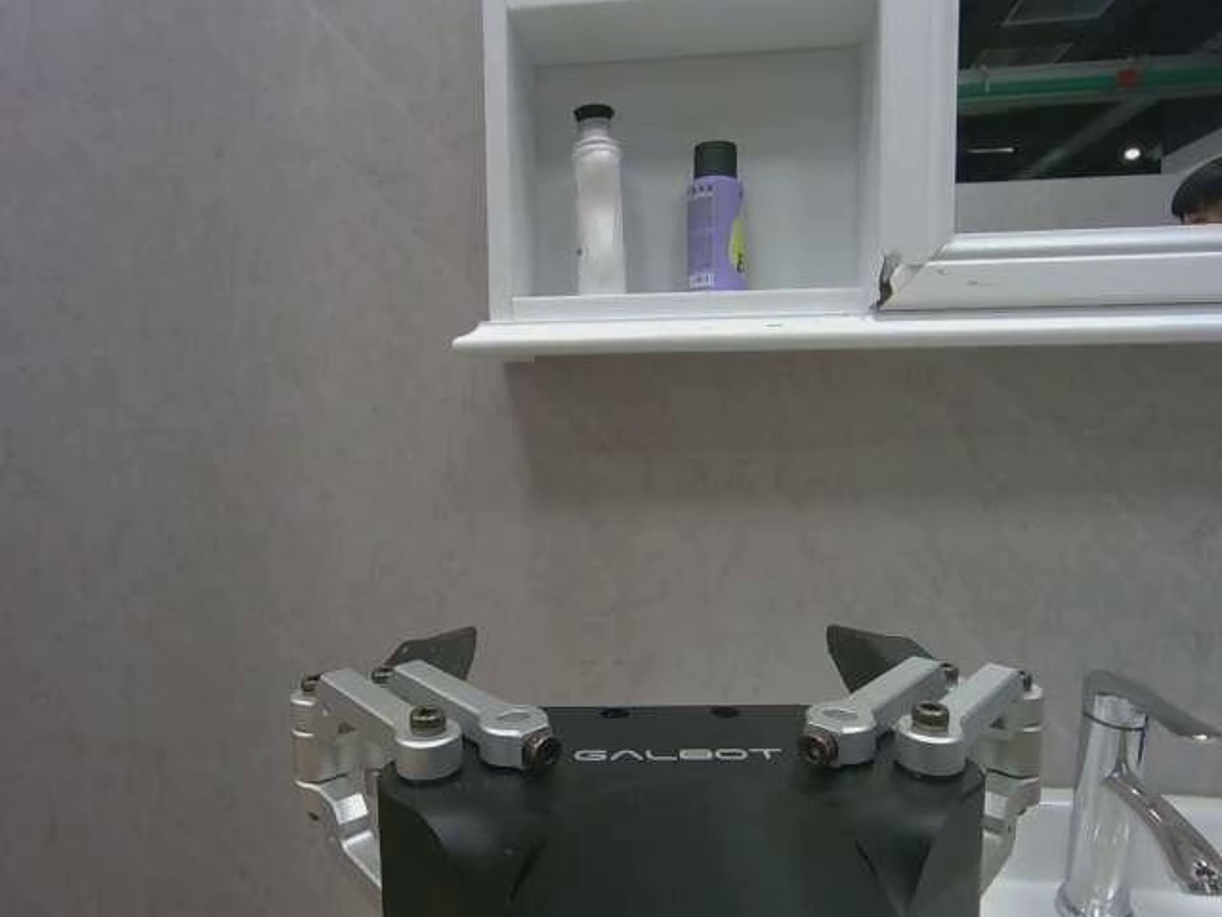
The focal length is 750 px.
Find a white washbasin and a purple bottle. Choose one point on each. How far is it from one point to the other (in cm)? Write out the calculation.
White washbasin: pixel (1024, 889), depth ≈ 60.0 cm
Purple bottle: pixel (715, 199), depth ≈ 57.5 cm
Offset in the image plane ≈ 60.5 cm
Depth offset = 60.0 - 57.5 = 2.5 cm
Distance = sqrt(offset in the image plane^2 + depth offset^2) = sqrt(60.5^2 + 2.5^2) = 60.6 cm
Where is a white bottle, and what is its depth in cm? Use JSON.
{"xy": [596, 153], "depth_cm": 56.7}
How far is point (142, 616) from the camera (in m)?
0.740
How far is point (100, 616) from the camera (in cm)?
74.7
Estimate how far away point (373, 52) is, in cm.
65.9
